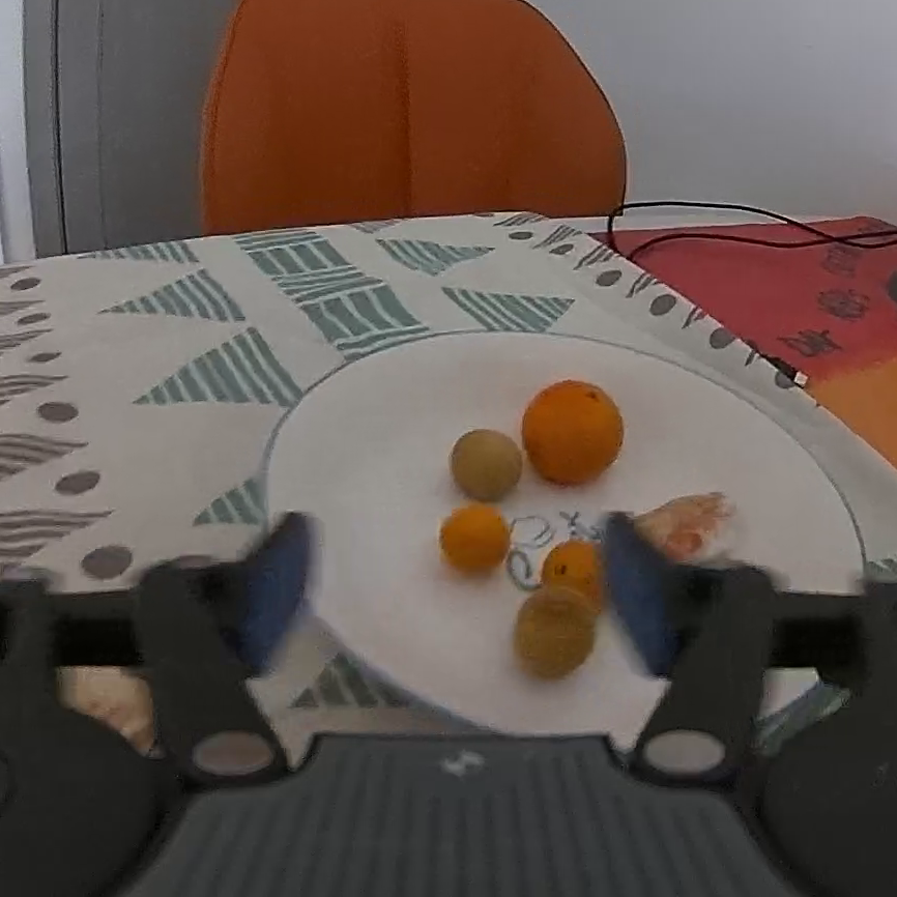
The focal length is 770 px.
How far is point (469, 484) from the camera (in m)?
0.284
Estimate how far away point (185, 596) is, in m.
0.088
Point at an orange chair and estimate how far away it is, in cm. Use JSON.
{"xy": [405, 109], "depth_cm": 79.7}
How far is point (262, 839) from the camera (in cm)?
4.8
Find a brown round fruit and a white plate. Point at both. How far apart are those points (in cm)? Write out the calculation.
Brown round fruit: pixel (484, 462), depth ≈ 28.2 cm
White plate: pixel (810, 471), depth ≈ 27.4 cm
Difference in the image plane ≈ 12.7 cm
Depth difference = 28.2 − 27.4 = 0.8 cm
Distance = √(difference in the image plane² + depth difference²) = √(12.7² + 0.8²) = 12.7 cm
